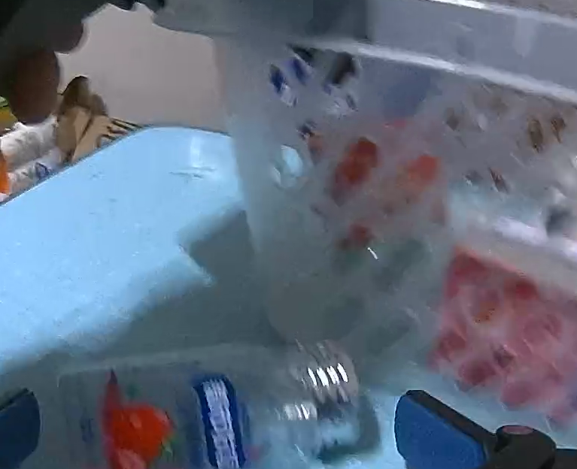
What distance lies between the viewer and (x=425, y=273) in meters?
0.147

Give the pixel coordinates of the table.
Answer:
[45,247]

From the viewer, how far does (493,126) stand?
11.1cm

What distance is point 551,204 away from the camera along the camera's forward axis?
0.116m

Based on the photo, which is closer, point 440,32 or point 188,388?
point 440,32

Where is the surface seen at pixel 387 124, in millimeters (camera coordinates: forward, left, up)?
(124, -22, 25)

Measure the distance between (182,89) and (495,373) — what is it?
85.5 cm

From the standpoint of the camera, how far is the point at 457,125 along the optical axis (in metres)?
0.115

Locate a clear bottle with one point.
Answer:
(165, 435)

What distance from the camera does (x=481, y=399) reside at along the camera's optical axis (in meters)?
0.160

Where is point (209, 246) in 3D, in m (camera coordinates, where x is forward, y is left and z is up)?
(0.260, 0.037, -0.005)

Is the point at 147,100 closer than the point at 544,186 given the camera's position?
No

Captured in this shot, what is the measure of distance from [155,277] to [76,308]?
3.8 centimetres

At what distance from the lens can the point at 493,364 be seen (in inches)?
5.97

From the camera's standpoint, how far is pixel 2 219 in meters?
0.276

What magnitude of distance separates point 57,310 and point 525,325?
0.175m

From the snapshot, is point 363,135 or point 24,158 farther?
point 24,158

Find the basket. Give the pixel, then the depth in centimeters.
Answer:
[564,29], 9.1 centimeters

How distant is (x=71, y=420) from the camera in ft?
0.424

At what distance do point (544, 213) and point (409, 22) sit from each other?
2.05 inches
